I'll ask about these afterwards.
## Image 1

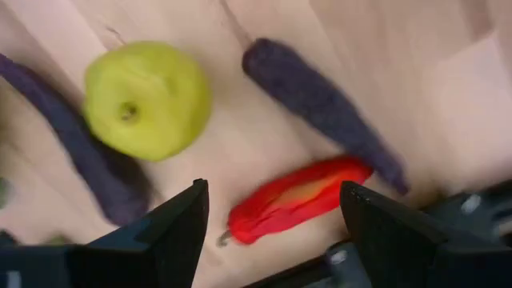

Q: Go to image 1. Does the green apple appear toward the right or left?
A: Left.
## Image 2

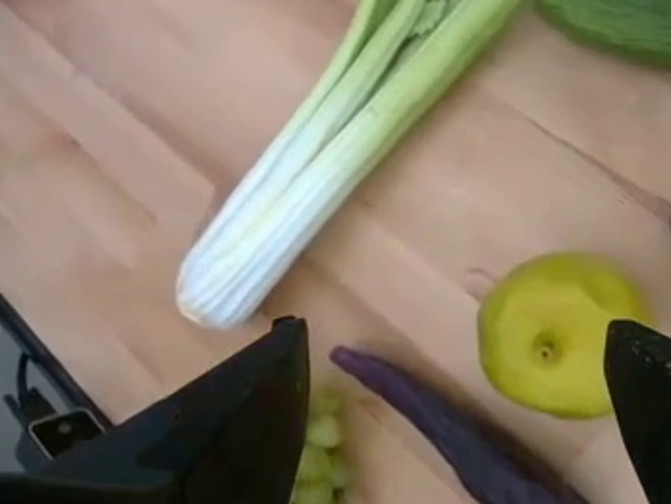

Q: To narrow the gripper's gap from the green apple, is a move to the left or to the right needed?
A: Right.
